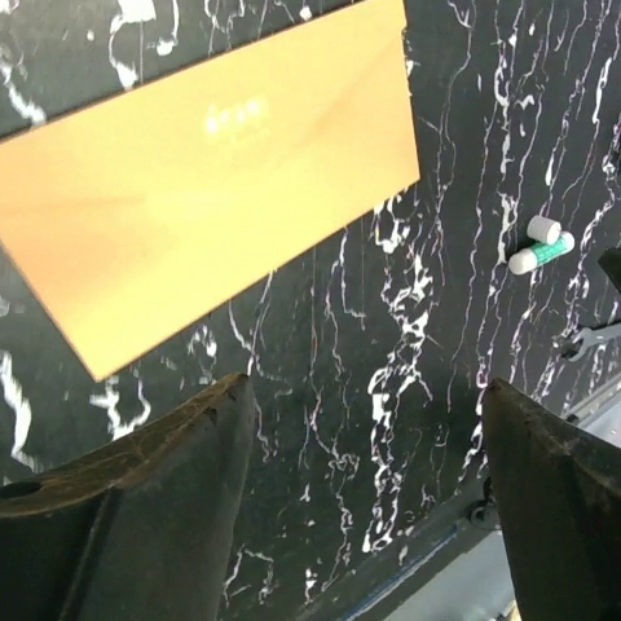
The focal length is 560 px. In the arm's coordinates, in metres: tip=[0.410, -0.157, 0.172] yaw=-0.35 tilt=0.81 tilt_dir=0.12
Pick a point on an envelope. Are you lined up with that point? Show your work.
Envelope: pixel (153, 199)
Going straight down, the gripper lands at: (133, 226)
Gap right in the picture ≈ 0.011 m
Gap up in the picture ≈ 0.009 m
Picture right, in the arm's axes = (cos(yaw), sin(yaw)) = (cos(-0.35), sin(-0.35)) = (0.939, -0.343)
Picture up, in the arm's axes = (-sin(yaw), cos(yaw)) = (0.343, 0.939)
Move = gap right × picture right + gap up × picture up = 0.011 × (0.939, -0.343) + 0.009 × (0.343, 0.939) = (0.013, 0.005) m
Target = tip + move = (0.410, -0.157) + (0.013, 0.005) = (0.423, -0.152) m
Distance to move = √(0.013² + 0.005²) = 0.014 m
Lined up (within 0.02 m)? 0.014 < 0.02, so yes
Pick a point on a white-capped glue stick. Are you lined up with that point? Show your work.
White-capped glue stick: pixel (531, 258)
Going straight down, the gripper lands at: (133, 226)
Gap right in the picture ≈ 0.310 m
Gap up in the picture ≈ -0.107 m
Picture right, in the arm's axes = (cos(yaw), sin(yaw)) = (cos(-0.35), sin(-0.35)) = (0.939, -0.343)
Picture up, in the arm's axes = (-sin(yaw), cos(yaw)) = (0.343, 0.939)
Move = gap right × picture right + gap up × picture up = 0.310 × (0.939, -0.343) + (-0.107) × (0.343, 0.939) = (0.254, -0.207) m
Target = tip + move = (0.410, -0.157) + (0.254, -0.207) = (0.664, -0.364) m
Distance to move = √(0.254² + (-0.207)²) = 0.328 m
Lined up (within 0.02 m)? 0.328 ≥ 0.02, so no
